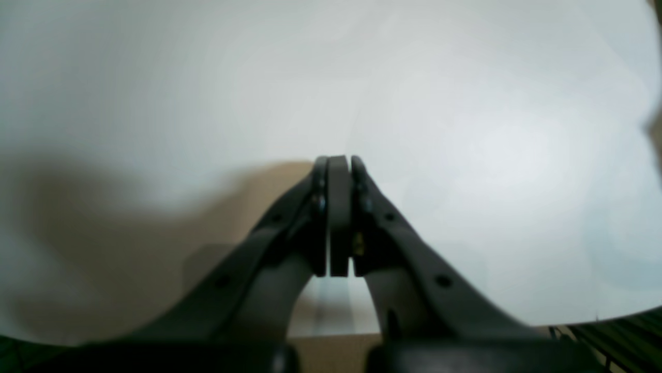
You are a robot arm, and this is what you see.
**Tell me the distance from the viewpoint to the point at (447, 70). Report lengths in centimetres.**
about 12.3 centimetres

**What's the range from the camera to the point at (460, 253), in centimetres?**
about 12.8 centimetres

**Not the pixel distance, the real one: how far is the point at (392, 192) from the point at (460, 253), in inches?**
about 1.6 inches

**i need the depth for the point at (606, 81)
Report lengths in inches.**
about 4.7 inches

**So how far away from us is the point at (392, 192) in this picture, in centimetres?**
about 12.7 centimetres

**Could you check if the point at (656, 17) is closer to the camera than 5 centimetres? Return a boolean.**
false

